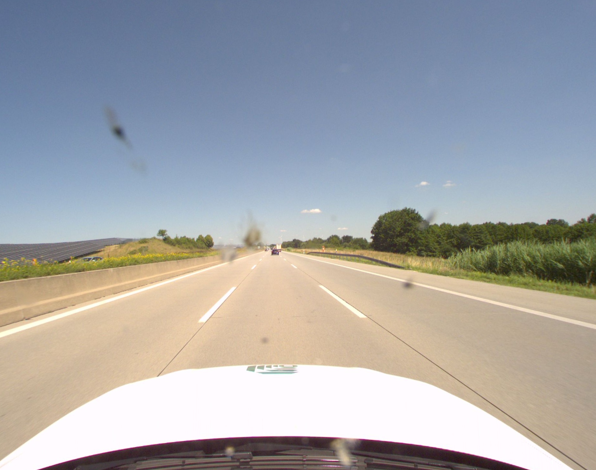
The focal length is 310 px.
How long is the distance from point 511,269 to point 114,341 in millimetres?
19525

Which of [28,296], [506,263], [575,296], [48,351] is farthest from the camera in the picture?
[506,263]

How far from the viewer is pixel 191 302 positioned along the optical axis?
8.73 meters

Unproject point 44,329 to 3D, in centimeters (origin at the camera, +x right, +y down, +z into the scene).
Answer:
(-501, 183, 563)

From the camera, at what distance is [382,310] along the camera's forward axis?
7.63m

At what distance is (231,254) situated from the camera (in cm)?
4480

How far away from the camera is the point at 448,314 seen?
23.5 ft

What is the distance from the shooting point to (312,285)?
12.7 metres

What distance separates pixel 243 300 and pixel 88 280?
199 inches

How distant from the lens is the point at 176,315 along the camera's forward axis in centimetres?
693

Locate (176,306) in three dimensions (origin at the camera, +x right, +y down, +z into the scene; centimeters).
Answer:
(-328, 189, 803)

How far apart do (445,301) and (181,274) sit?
1468cm

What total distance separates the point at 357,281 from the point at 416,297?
4.61 meters

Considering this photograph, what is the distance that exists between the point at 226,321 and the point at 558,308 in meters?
7.80

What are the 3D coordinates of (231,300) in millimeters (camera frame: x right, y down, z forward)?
(-2016, 1926, 9032)

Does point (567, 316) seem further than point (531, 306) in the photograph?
No

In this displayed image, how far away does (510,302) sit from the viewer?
8.71 metres

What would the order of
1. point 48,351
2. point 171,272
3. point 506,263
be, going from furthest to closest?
point 506,263
point 171,272
point 48,351

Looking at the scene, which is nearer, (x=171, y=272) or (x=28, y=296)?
(x=28, y=296)

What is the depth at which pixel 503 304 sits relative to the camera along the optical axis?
27.4 ft

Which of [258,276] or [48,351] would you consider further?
[258,276]

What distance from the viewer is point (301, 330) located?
5618 millimetres

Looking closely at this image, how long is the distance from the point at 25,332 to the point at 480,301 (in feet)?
35.0
